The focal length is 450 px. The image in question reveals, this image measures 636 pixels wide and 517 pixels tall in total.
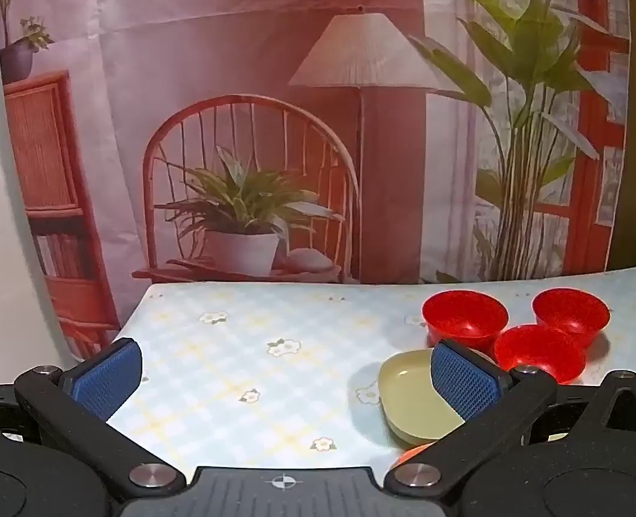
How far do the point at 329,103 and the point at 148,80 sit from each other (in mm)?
326

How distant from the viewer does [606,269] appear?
2.539ft

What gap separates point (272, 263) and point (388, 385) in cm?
40.4

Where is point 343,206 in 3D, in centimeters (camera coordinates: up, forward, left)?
(9.1, 79.1, -4.5)

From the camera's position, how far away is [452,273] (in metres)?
0.827

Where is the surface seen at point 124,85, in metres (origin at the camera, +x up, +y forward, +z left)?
(0.314, 0.722, 0.351)

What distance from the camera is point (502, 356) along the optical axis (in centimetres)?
50.8

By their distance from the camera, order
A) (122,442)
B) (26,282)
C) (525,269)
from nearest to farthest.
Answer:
(122,442) < (525,269) < (26,282)

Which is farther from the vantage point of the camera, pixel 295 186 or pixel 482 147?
pixel 295 186

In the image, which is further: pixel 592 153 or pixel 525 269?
pixel 525 269

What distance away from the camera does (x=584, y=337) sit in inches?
20.26

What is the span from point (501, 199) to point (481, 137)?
0.119 metres

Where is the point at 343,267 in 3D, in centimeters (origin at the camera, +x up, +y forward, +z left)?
(-1.6, 84.8, -4.9)

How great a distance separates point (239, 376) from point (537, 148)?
1.982ft

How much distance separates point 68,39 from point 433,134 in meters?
0.696

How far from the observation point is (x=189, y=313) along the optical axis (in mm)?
692

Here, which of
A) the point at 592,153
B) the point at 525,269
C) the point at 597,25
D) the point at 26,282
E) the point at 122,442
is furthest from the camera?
the point at 26,282

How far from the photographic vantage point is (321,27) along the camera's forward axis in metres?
0.650

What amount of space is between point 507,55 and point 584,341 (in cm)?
45.7

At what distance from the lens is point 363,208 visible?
2.590ft

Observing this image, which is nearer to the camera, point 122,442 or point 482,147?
point 122,442

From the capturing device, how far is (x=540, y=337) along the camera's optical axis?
0.522 meters

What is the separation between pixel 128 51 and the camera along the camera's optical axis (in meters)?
0.691
